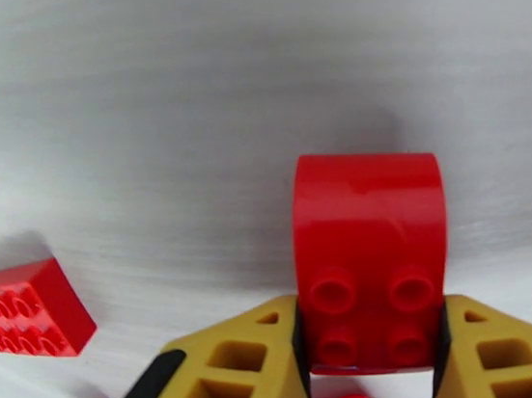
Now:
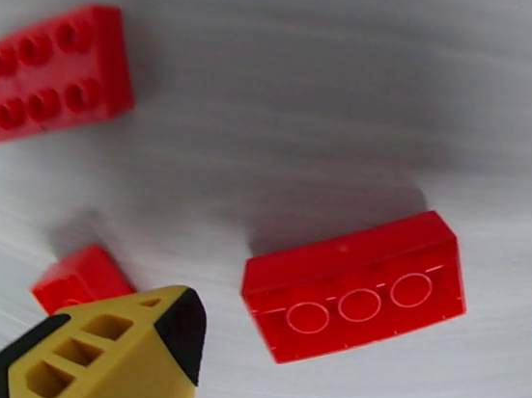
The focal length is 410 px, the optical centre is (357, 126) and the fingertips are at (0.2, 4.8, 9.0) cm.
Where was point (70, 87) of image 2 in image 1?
[41, 334]
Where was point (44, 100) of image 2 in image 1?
[28, 341]
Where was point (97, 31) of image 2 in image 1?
[40, 298]
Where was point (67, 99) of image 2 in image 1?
[42, 343]
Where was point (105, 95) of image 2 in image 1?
[67, 340]
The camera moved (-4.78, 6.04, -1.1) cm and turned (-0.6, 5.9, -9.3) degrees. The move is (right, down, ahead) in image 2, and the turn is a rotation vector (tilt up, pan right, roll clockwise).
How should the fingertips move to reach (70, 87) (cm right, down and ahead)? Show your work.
Same point in image 1: (41, 334)
Lens distortion: too large to triangulate
Depth by eye ≈ 8.6 cm
Right of the camera ≈ -7.6 cm
Down from the camera ≈ -1.0 cm
From the fingertips = (right, down, depth) - fingertips = (-7.6, -1.0, 8.6) - (0.2, 4.8, 9.0) = (-7.8, -5.8, -0.4) cm
Between the fingers? no
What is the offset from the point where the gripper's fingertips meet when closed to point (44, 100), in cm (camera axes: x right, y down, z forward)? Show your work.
Same point in image 1: (28, 341)
Lens distortion: too large to triangulate
Depth by eye ≈ 8.3 cm
Right of the camera ≈ -8.4 cm
Down from the camera ≈ -0.7 cm
From the fingertips = (right, down, depth) - fingertips = (-8.4, -0.7, 8.3) - (0.2, 4.8, 9.0) = (-8.6, -5.5, -0.7) cm
Between the fingers? no
